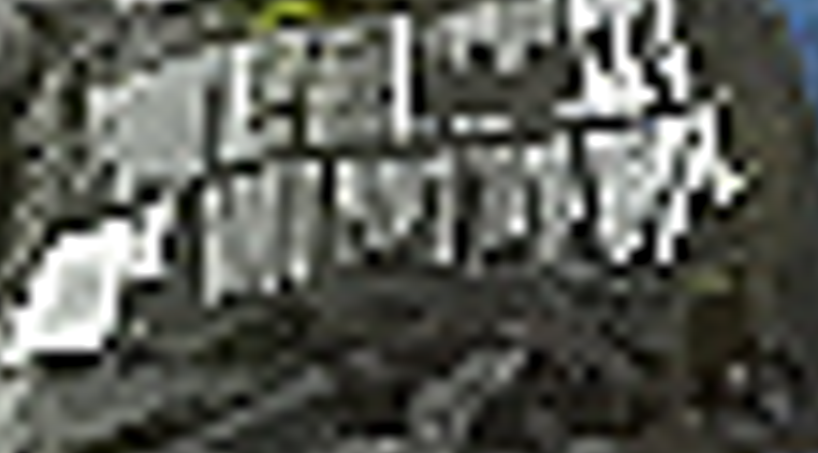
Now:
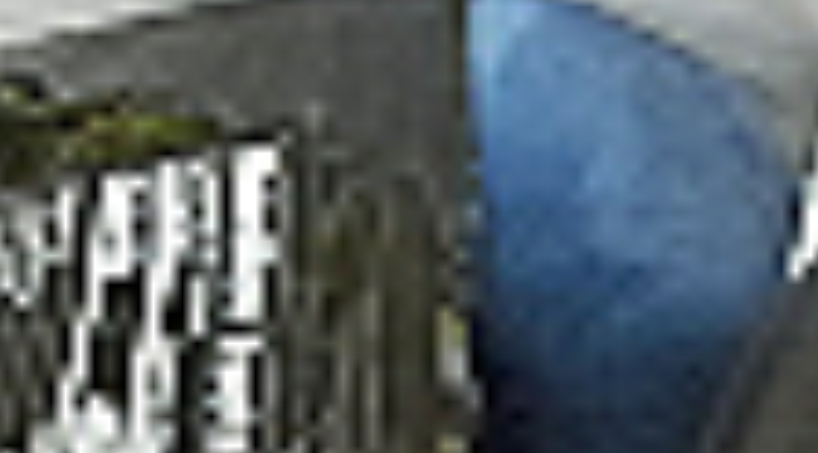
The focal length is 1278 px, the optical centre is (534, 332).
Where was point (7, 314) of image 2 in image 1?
[538, 46]
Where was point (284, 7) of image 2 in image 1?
out of view
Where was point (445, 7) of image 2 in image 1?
out of view
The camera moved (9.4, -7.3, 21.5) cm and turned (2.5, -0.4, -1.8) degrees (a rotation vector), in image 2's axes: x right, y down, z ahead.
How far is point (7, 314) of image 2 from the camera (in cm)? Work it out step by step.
Match in image 1: (538, 46)
Lens distortion: small
Without the rotation = (538, 46) rotated by (-2.5, 0.4, 1.8) degrees = (555, 104)
Shift in x = 555 - 7 = 548 px
Pixels from centre = 555 - 534 = 21 px
Depth = (focal length * move right - pixels from centre * move ahead) / shift = (1278 * 9.4 - 21 * 21.5) / 548 = (12013.2 - 451.5) / 548 = 11561.7 / 548 = 21.1 cm
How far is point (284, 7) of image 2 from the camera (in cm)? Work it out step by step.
Match in image 1: out of view, so can't triangulate
Estimated depth: about 26.5 cm
